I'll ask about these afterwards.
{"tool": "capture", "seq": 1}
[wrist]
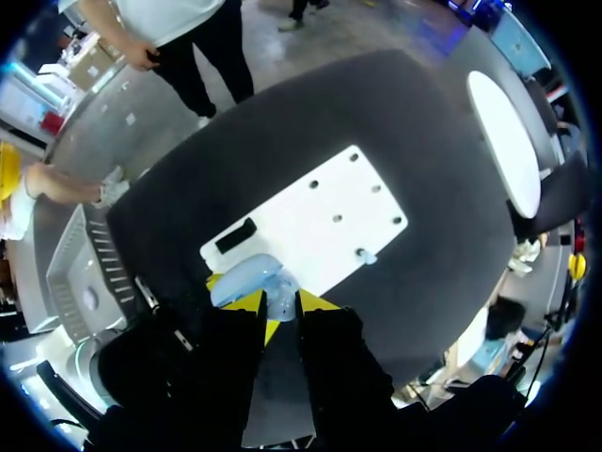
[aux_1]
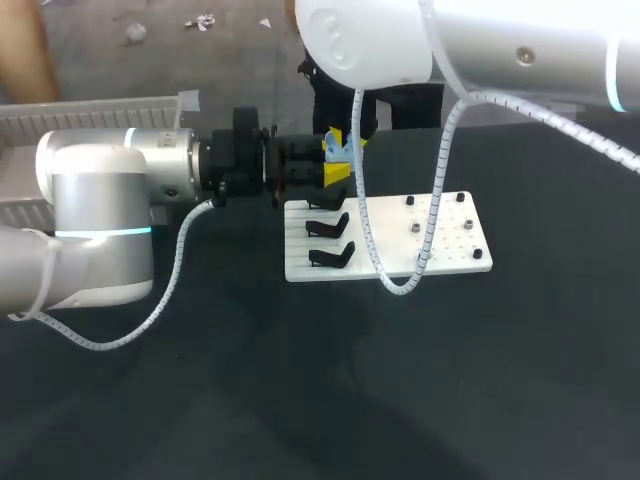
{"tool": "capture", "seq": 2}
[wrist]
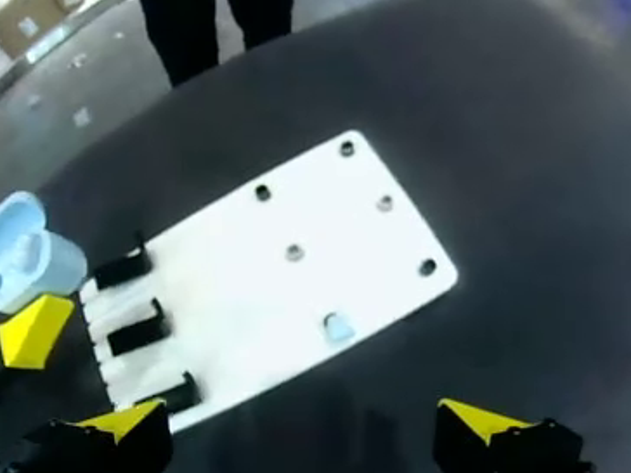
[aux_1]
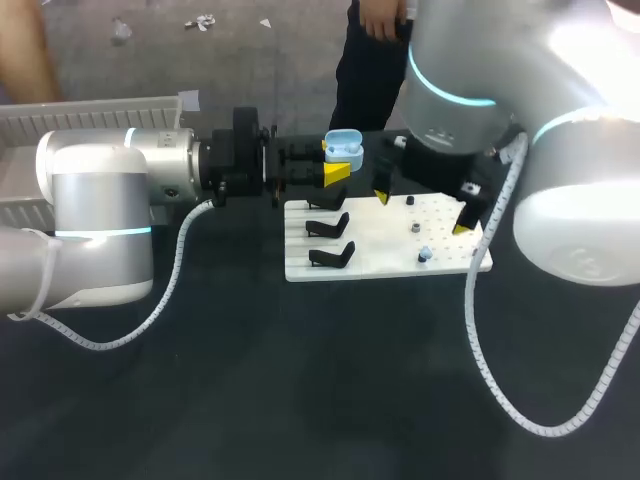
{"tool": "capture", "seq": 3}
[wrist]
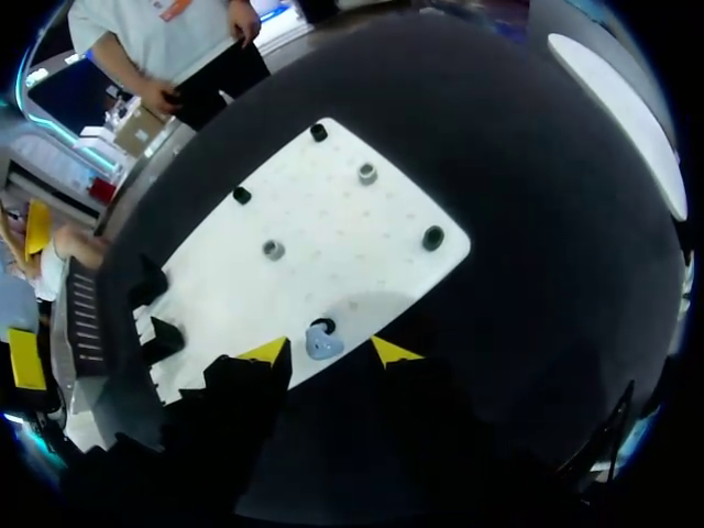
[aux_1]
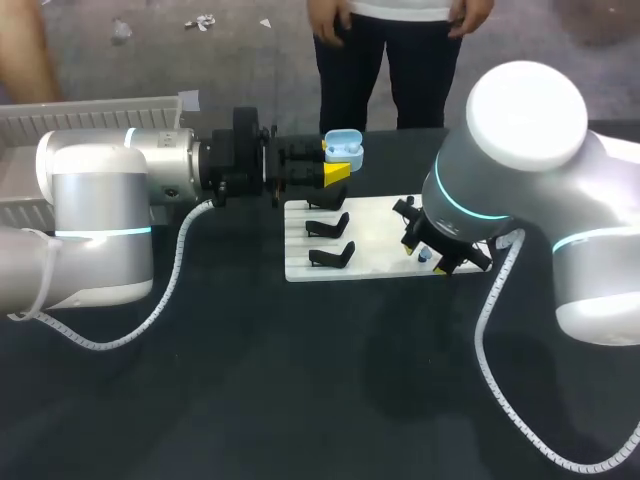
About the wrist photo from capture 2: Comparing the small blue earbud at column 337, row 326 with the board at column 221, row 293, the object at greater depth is the board.
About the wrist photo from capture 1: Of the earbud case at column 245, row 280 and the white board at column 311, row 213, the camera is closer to the earbud case.
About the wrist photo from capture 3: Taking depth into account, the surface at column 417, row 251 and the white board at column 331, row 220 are 2.3 inches apart.
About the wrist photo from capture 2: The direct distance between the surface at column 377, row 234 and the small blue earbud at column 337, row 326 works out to 3.3 inches.
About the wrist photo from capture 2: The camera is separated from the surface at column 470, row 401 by 8.9 inches.
